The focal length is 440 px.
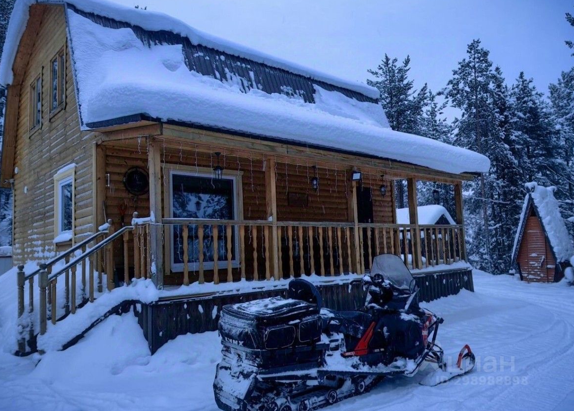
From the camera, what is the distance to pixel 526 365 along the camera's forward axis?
17.0 feet

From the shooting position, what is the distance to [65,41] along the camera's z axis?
915 centimetres

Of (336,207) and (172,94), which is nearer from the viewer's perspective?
(172,94)

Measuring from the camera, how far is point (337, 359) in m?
4.10

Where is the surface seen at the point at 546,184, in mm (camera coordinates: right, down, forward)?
(15167, -1238, 25741)

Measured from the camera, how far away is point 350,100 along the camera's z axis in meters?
13.2

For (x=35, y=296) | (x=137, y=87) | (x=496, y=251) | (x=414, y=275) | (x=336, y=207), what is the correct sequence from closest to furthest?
(x=137, y=87) < (x=35, y=296) < (x=414, y=275) < (x=336, y=207) < (x=496, y=251)

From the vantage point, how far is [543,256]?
16273 millimetres

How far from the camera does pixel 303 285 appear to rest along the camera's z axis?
426 cm

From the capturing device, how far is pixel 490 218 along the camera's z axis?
2828 cm

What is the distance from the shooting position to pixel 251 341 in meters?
3.57

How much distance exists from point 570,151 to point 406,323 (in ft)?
98.2

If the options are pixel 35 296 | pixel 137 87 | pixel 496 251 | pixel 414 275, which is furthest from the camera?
pixel 496 251

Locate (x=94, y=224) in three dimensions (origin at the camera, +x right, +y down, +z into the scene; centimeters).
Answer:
(-332, 32, 754)

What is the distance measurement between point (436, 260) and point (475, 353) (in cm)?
478

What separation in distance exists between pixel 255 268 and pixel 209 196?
2.47 m

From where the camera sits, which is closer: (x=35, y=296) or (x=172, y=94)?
(x=172, y=94)

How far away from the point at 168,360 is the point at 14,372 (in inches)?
72.8

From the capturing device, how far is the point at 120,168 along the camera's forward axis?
7.96 m

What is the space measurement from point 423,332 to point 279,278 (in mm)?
3157

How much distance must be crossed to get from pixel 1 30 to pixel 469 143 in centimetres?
2683

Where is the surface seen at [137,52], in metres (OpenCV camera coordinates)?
(-3.02, -3.09, 8.86)

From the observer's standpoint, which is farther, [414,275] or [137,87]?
[414,275]
